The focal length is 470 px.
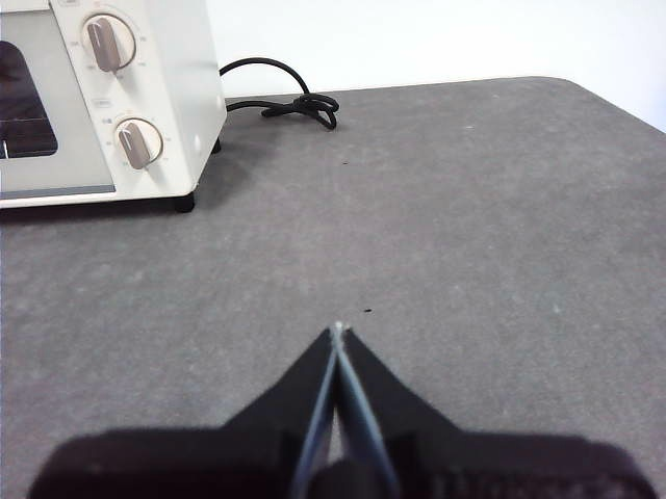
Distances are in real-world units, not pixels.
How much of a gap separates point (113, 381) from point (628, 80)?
0.905 m

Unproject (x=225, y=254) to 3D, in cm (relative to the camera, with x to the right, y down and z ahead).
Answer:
(-9.4, 0.5, 37.9)

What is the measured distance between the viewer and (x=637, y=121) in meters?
0.594

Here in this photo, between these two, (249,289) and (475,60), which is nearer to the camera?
(249,289)

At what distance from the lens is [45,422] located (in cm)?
25.2

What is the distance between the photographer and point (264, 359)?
0.284m

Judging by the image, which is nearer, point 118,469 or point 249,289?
point 118,469

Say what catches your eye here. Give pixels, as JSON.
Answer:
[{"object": "black cord", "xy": [296, 102]}]

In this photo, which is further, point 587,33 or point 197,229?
point 587,33

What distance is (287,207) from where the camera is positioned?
44.3 cm

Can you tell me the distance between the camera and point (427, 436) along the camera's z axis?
0.058m

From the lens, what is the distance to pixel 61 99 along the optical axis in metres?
0.356

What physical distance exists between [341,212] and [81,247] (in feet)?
0.732

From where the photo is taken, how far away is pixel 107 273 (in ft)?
1.186

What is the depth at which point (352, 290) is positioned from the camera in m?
0.336

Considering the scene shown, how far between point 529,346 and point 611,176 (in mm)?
274

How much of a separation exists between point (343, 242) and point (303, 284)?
0.207ft

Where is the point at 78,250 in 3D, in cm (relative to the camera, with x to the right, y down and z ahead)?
(-21.8, 0.2, 39.1)
